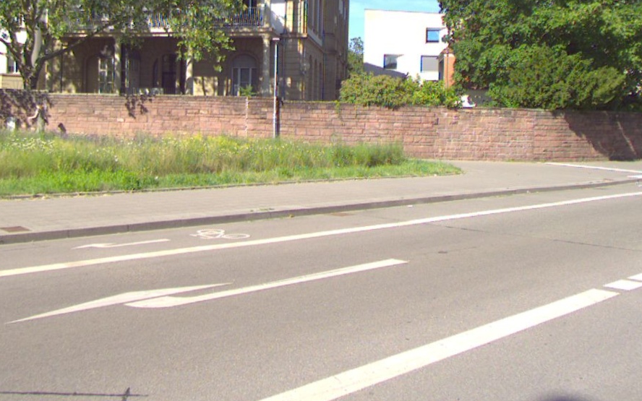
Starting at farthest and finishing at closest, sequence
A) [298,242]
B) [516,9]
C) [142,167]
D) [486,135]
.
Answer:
[516,9] > [486,135] > [142,167] > [298,242]

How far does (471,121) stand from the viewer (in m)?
32.1

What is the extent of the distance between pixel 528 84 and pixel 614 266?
2542 cm

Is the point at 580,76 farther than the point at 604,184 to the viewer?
Yes

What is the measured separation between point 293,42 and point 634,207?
93.3ft

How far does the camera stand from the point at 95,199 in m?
12.3

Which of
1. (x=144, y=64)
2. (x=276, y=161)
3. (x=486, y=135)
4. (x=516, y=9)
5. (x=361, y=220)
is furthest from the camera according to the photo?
(x=144, y=64)

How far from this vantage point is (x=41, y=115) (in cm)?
2918

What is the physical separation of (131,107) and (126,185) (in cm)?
1721

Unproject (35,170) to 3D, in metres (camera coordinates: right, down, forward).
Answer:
(-5.79, -0.56, 13.92)

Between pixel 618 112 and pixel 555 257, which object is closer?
pixel 555 257

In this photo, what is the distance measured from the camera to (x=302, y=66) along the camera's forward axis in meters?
42.0

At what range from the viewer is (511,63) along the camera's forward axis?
34344 millimetres

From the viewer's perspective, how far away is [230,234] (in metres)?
10.4

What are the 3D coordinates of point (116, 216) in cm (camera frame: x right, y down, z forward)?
(-314, 25, 1075)

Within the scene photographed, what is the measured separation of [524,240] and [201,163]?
29.8 feet

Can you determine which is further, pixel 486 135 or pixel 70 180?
pixel 486 135

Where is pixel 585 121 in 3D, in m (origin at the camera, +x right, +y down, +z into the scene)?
(11.99, -3.59, 35.27)

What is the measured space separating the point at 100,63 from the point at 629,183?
95.4 ft

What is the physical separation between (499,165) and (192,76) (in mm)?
19296

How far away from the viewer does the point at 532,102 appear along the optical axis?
34.7 m

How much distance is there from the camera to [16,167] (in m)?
13.8

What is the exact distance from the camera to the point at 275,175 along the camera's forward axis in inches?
680
